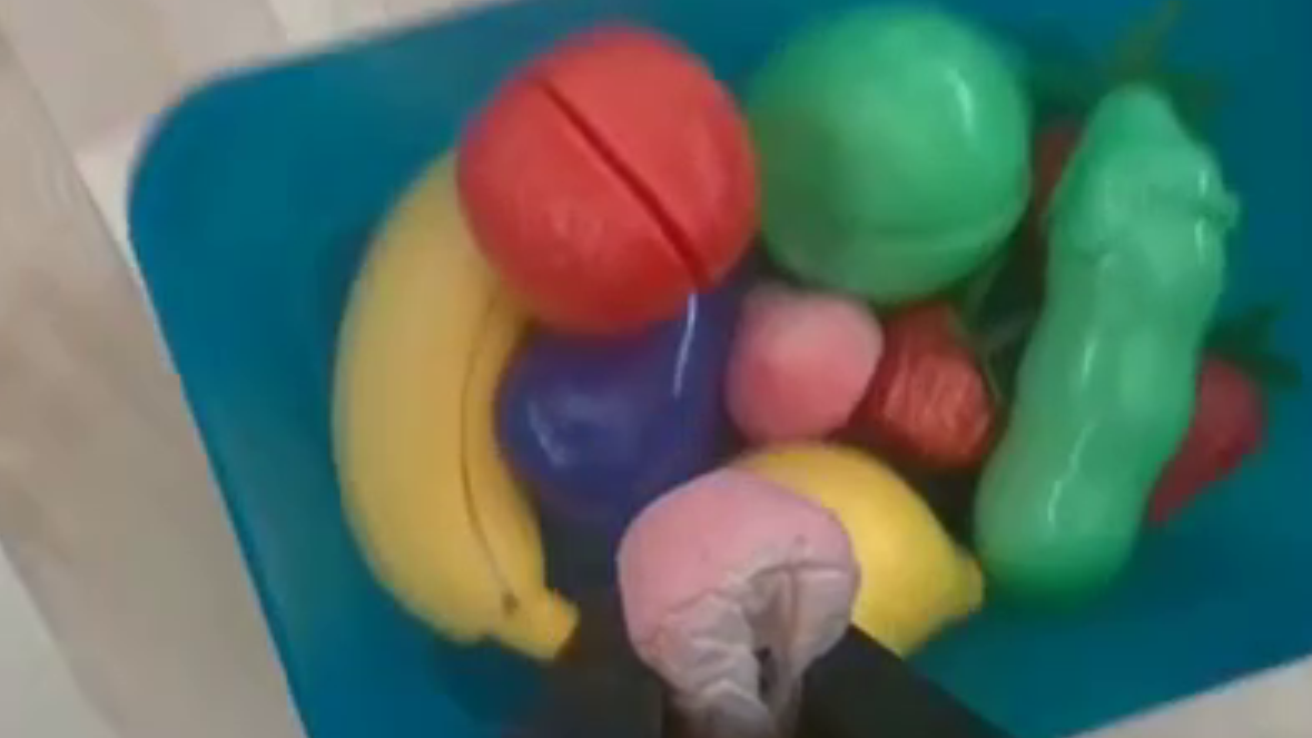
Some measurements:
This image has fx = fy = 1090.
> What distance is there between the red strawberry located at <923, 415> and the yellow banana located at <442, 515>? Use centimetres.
around 8.7cm
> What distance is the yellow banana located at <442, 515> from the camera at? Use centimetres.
around 18.4cm
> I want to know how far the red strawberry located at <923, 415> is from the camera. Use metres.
around 0.194m
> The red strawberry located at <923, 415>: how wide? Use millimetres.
around 21mm
